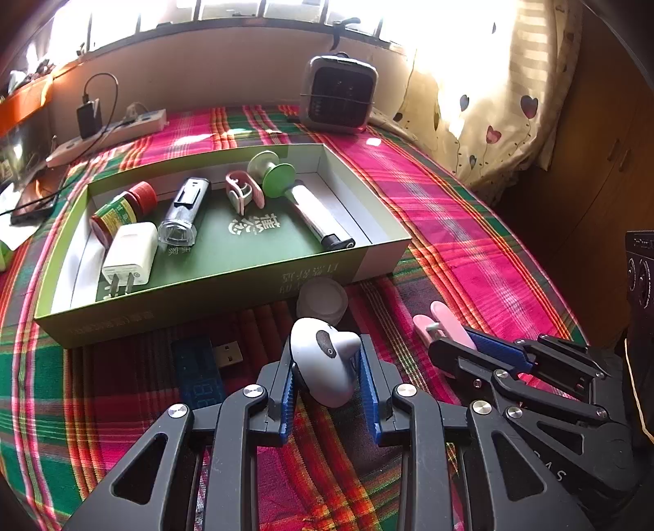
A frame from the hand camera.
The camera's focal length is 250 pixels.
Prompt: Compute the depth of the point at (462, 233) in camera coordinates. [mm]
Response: 244 mm

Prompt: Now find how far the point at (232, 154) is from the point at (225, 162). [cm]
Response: 1.0 cm

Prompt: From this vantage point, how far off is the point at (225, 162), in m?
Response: 0.198 m

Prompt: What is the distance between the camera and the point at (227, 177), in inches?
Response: 7.5 in

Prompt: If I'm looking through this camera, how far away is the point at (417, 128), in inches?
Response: 21.1 in

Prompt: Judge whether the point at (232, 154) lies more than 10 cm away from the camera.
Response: Yes

